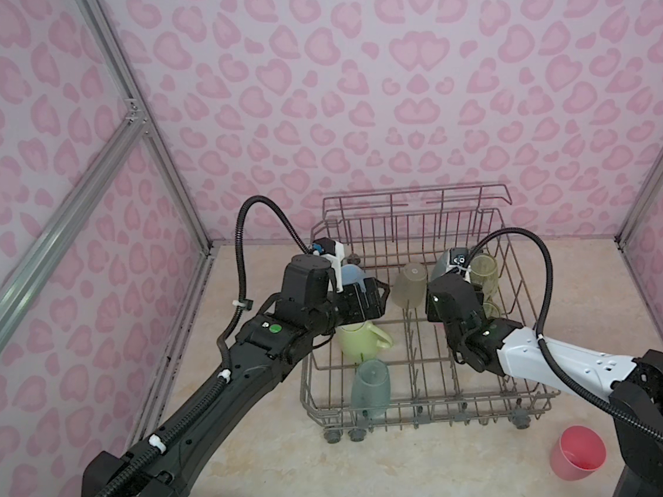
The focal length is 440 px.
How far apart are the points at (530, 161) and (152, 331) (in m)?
0.990
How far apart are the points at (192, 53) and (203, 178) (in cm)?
30.7
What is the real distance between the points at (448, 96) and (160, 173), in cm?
69.4
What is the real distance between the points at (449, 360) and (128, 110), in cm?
85.5
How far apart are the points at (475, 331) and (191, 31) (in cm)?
77.9
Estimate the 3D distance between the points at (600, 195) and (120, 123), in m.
1.139
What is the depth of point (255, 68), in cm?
90.2
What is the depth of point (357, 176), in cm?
110.5
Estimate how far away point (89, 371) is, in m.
0.822
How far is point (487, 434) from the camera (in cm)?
88.6
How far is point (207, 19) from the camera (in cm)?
83.7
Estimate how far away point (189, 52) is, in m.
0.877
